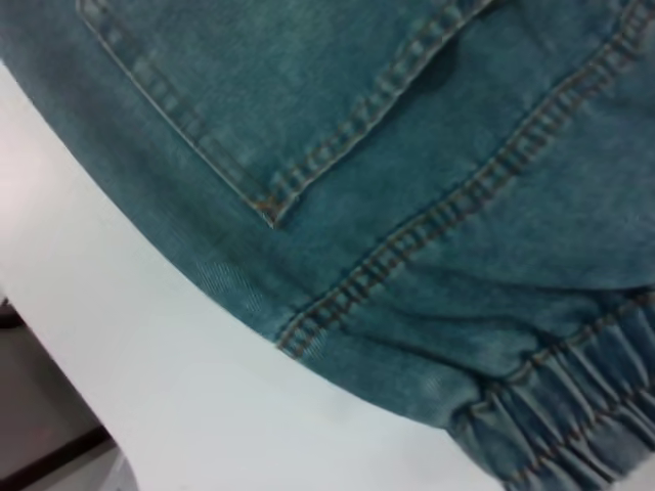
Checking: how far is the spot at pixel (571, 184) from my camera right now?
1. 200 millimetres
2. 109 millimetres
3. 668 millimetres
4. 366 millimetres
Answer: 1
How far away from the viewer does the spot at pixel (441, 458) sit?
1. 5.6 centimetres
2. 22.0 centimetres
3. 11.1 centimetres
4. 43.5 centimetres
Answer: 2
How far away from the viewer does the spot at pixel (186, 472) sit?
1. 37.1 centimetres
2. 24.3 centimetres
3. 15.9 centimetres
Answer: 2
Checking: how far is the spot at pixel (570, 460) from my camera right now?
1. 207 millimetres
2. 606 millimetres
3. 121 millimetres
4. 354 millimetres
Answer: 1
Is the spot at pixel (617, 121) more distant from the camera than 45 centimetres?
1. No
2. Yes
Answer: 1
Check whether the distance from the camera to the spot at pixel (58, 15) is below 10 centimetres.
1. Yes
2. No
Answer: 2
